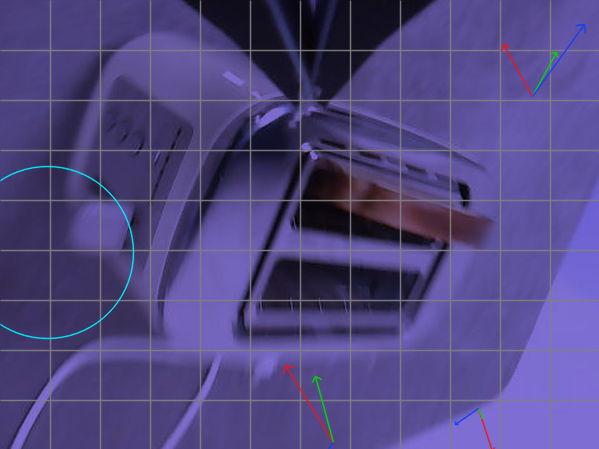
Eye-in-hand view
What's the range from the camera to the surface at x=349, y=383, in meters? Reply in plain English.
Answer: It's 0.753 metres away.
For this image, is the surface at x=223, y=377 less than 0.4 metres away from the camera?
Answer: Nope.
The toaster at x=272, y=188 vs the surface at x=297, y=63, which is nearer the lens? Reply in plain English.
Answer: The surface at x=297, y=63 is in front.
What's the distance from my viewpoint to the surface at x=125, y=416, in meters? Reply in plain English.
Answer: 0.541 metres.
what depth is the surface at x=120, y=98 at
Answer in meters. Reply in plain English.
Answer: Close to 0.333 metres.
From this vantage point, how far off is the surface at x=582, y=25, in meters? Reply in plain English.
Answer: It's 0.710 metres away.
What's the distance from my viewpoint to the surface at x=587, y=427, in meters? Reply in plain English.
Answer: About 1.041 metres.
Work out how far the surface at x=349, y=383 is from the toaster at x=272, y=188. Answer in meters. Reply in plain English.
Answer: Roughly 0.528 metres in a straight line.
